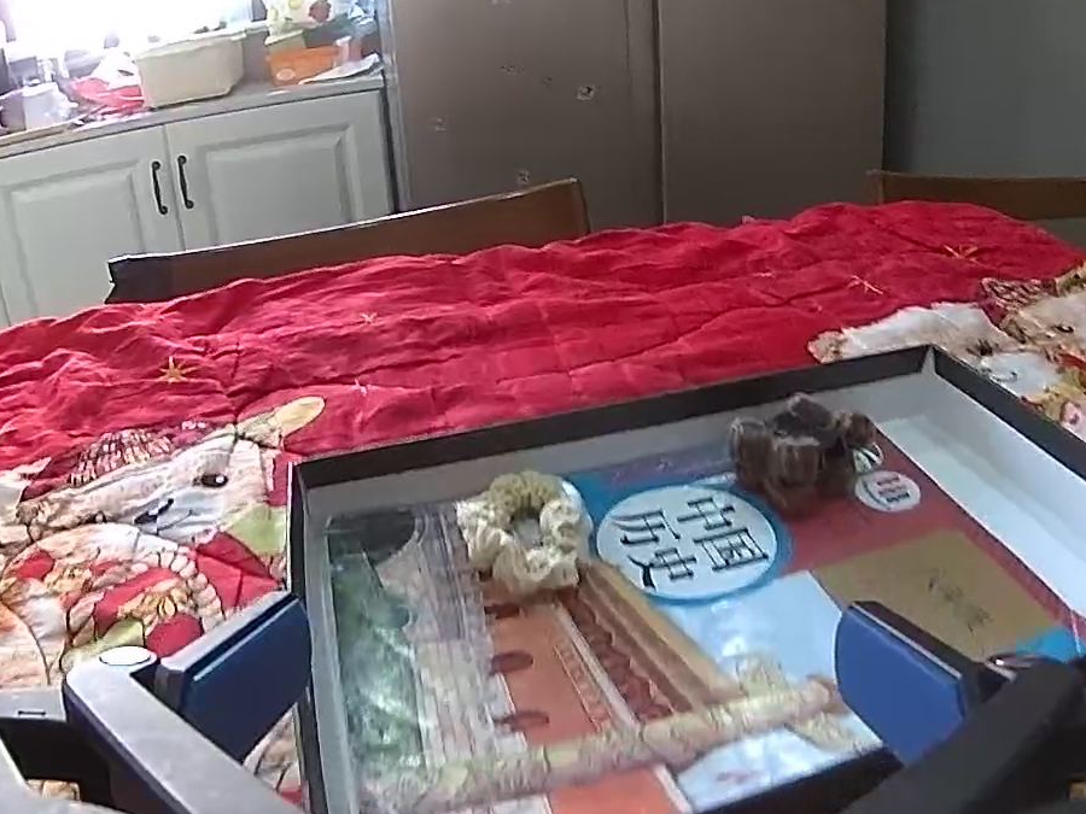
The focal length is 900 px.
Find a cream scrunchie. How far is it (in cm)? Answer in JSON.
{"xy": [520, 567], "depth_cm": 31.8}
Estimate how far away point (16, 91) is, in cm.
159.4
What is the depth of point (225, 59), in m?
1.710
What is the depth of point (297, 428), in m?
0.463
